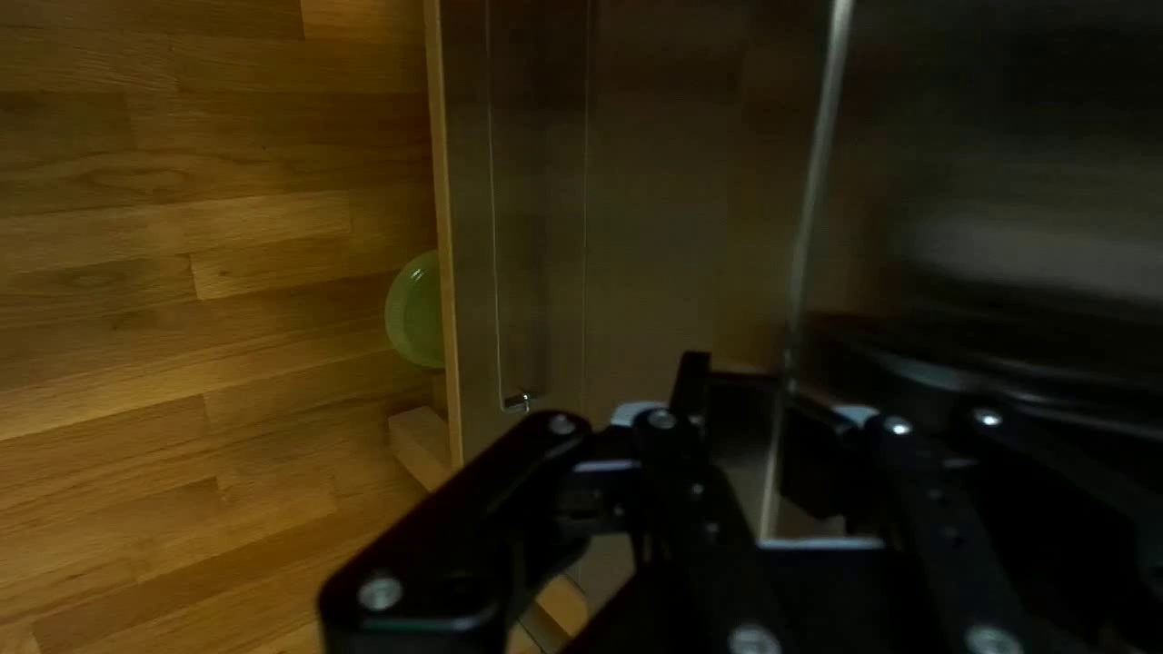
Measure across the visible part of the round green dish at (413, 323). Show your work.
Actual size ≈ 14.6 cm
Edge pixels: (410, 262), (415, 363)
Apparent size = √((415 − 410)² + (363 − 262)²) = 101 px
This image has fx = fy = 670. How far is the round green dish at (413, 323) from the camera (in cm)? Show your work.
Distance from the camera = focal length × actual size / apparent size = 670 × 14.6 / 101 = 96.9 cm
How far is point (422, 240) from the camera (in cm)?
92.1
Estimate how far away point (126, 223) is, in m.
0.70
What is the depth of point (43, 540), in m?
0.73
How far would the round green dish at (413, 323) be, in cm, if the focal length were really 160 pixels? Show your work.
Distance from the camera = focal length × actual size / apparent size = 160 × 14.6 / 101 = 23.1 cm
